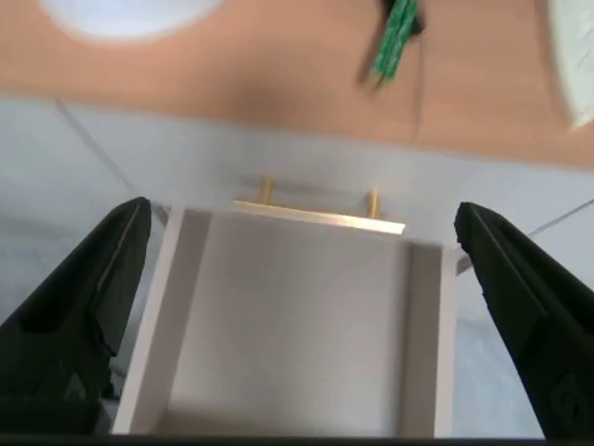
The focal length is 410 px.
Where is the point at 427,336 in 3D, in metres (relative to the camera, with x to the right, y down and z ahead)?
(0.149, 0.130, 0.472)

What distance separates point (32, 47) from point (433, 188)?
268 millimetres

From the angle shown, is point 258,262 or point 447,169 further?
point 258,262

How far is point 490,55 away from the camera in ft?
0.76

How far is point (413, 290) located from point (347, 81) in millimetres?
398

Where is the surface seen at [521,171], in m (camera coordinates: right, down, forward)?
(0.135, -0.031, 0.251)

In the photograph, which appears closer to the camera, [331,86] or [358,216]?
[331,86]

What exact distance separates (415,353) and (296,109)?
39.9 cm

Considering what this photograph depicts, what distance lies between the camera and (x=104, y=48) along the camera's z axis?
0.733 ft

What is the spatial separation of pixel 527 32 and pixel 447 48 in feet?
0.16

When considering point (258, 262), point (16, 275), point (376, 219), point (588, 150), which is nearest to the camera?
point (588, 150)

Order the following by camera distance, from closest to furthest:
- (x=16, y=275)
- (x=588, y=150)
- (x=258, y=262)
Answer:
(x=588, y=150) → (x=258, y=262) → (x=16, y=275)

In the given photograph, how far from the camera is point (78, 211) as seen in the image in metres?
0.47

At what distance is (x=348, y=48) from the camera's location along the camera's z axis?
230mm

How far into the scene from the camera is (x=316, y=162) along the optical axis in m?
0.27

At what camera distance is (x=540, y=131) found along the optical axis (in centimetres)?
21.6

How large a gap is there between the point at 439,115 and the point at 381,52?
0.04 meters

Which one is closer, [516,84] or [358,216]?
[516,84]

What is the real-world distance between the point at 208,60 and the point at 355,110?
0.09 meters

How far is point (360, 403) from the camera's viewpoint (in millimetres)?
542

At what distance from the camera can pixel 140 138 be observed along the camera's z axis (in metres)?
0.28

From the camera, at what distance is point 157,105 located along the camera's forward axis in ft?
0.70

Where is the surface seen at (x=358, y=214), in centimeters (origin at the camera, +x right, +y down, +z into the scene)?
(5.2, -0.7, 34.8)
